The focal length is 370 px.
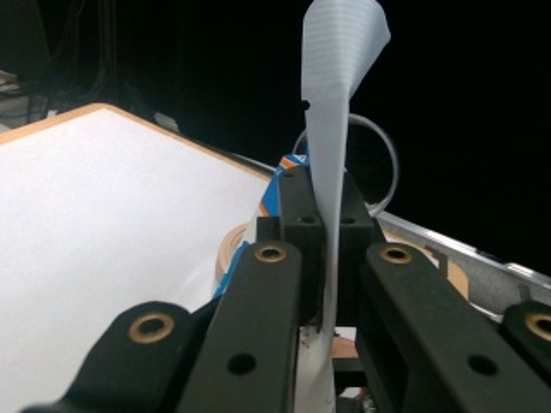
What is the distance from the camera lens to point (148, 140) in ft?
1.69

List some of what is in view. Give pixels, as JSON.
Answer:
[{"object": "thin white film", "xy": [334, 155]}]

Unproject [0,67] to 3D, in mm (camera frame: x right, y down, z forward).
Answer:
(-1243, -629, 1708)

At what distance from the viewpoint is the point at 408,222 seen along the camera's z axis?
1.49m

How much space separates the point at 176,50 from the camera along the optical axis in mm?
1419

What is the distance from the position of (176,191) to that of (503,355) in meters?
0.42

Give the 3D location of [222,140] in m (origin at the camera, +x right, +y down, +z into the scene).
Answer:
(-0.218, -0.277, 1.565)

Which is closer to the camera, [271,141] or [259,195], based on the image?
[259,195]

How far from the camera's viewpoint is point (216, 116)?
1507mm

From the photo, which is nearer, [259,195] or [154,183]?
[154,183]

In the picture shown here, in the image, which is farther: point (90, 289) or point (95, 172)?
point (95, 172)

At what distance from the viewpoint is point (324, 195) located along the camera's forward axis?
9.4 centimetres

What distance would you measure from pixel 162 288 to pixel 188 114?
133.2 cm

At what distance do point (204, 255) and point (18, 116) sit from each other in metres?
1.74

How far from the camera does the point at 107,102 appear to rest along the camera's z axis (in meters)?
1.56

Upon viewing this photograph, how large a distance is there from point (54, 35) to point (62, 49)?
0.186 ft

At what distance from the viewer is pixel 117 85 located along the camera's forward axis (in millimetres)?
1533

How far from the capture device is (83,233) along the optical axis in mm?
358
